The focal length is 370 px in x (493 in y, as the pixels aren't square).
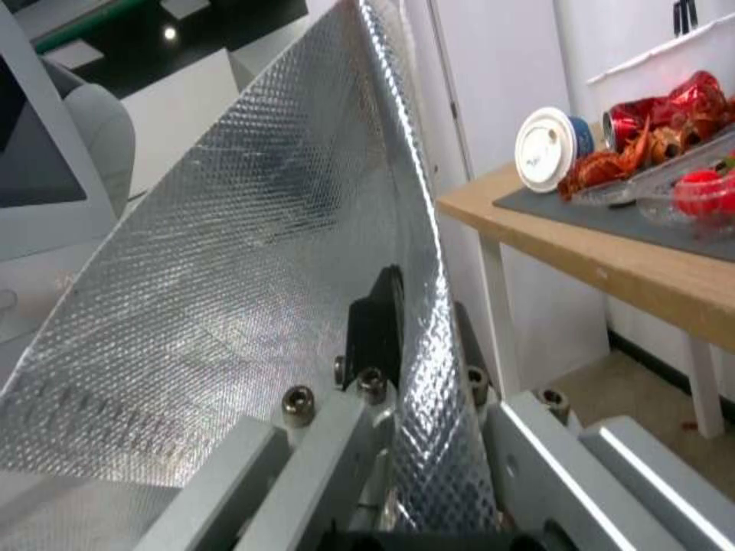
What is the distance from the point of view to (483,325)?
1415mm

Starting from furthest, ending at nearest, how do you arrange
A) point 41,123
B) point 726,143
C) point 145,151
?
1. point 145,151
2. point 726,143
3. point 41,123

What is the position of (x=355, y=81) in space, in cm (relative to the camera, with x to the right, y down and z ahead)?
(-0.5, -5.8, 14.6)

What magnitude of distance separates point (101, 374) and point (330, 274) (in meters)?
0.10

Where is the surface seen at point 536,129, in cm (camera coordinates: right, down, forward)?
(23.4, -15.3, 51.1)

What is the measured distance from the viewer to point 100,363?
0.15 metres

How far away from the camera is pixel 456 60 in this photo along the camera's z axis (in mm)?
1213

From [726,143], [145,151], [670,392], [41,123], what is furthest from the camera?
[145,151]

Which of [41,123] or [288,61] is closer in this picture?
[288,61]

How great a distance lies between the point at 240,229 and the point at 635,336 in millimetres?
1539

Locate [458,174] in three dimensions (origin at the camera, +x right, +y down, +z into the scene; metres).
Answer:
(0.324, -0.274, 1.316)

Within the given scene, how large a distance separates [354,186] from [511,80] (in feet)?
4.17

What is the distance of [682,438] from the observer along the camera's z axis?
3.416 ft

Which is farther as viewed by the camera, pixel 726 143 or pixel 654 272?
pixel 726 143

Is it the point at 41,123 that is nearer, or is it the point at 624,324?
the point at 41,123

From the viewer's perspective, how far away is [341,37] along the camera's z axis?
14.1cm

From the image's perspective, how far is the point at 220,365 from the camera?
171 mm

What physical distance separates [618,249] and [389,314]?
257 millimetres

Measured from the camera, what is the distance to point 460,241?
1.36 metres

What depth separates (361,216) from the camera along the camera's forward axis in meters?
0.16

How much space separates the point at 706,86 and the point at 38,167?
733mm

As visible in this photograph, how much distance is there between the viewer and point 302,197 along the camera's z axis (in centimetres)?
16.5

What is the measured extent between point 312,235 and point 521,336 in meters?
1.40
